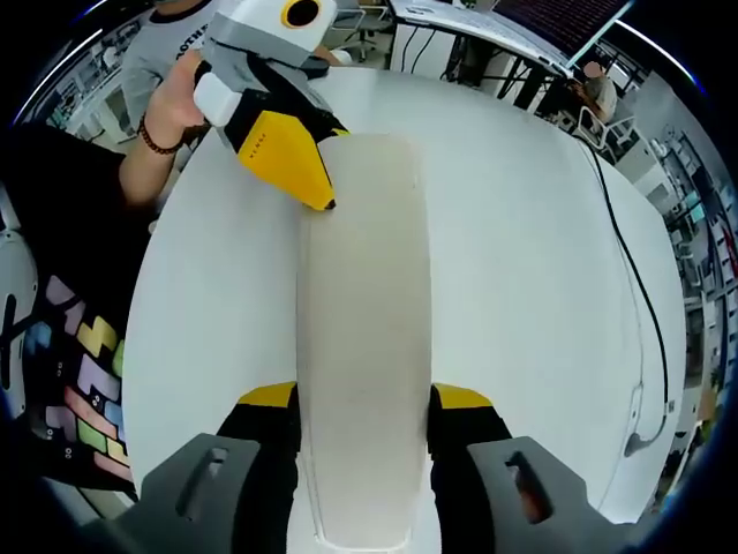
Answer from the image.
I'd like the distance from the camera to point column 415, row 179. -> About 112 mm
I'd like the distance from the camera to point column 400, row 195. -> About 108 mm
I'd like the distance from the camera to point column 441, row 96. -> About 251 mm
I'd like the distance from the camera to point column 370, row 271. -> About 101 mm
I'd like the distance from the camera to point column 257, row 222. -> About 169 mm
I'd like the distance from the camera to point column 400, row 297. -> About 99 mm
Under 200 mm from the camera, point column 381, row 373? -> Yep
